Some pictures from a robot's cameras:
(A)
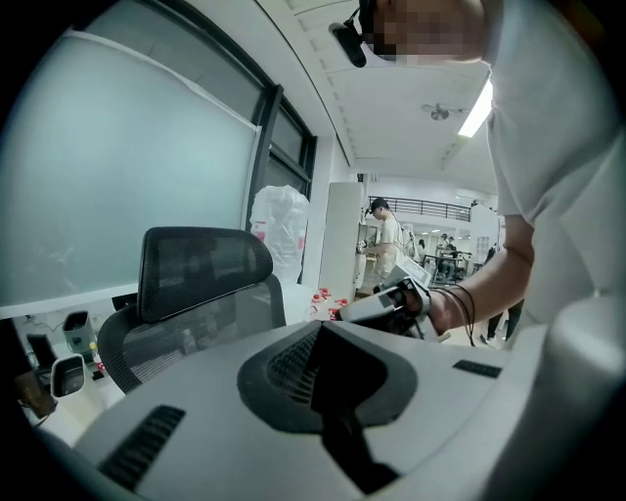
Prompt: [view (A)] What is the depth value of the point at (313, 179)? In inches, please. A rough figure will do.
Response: 74

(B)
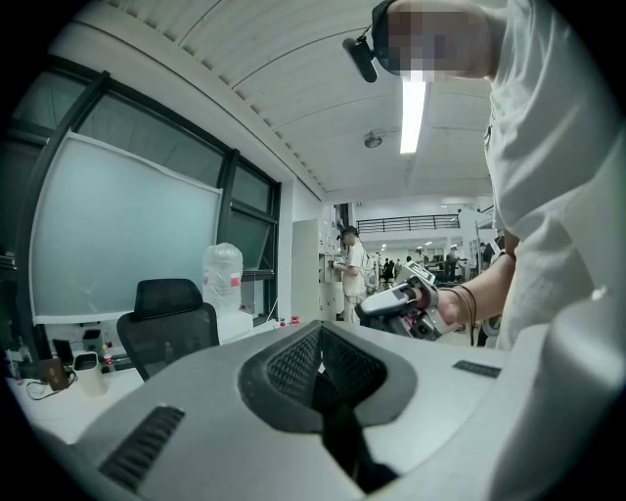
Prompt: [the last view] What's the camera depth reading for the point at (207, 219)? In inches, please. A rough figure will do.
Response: 52

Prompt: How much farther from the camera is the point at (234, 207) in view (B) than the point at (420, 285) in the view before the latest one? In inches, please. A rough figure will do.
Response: 51

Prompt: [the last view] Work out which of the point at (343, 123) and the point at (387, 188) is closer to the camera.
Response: point at (343, 123)

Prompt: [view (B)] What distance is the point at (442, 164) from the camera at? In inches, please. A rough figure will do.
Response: 75

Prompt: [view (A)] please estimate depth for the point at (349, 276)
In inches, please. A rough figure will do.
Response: 69

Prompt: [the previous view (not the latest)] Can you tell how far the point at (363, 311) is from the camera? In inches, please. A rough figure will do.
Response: 7

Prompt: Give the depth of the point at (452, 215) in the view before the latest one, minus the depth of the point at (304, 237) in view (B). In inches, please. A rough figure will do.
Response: 128

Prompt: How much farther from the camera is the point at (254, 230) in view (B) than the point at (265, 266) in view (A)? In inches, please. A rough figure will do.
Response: 59

